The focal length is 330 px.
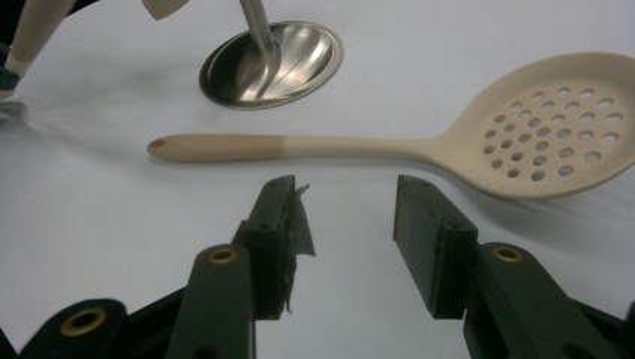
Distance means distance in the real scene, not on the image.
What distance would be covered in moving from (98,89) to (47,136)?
7.3 cm

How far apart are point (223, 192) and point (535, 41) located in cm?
29.4

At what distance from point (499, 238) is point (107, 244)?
259mm

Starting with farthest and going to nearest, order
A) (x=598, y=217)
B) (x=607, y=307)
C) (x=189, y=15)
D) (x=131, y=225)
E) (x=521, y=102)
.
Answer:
(x=189, y=15) > (x=131, y=225) > (x=521, y=102) > (x=598, y=217) > (x=607, y=307)

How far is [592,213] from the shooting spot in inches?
7.26

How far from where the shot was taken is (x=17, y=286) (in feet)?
0.733

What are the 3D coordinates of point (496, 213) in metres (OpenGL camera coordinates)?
(0.108, -0.019, -0.194)

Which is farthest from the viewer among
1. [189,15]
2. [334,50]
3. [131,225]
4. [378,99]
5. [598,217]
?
[189,15]

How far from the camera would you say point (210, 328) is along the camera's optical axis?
0.169ft

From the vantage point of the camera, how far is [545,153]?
0.182m

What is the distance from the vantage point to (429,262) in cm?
7.9

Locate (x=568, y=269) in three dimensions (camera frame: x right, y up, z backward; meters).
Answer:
(0.132, -0.046, -0.168)

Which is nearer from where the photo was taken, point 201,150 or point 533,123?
point 533,123

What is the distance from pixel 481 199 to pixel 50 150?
1.222ft

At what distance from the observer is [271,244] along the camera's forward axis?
2.96 inches

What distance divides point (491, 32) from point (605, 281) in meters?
0.235

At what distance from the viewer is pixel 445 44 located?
0.989 ft

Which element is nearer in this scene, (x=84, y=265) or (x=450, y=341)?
(x=450, y=341)

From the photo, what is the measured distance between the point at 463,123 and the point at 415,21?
6.57 inches

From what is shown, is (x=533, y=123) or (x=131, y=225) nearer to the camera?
(x=533, y=123)

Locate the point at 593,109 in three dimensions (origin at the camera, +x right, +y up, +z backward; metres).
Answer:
(0.152, 0.039, -0.176)

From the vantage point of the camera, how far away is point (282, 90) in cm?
29.9

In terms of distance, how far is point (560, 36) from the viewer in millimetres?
280
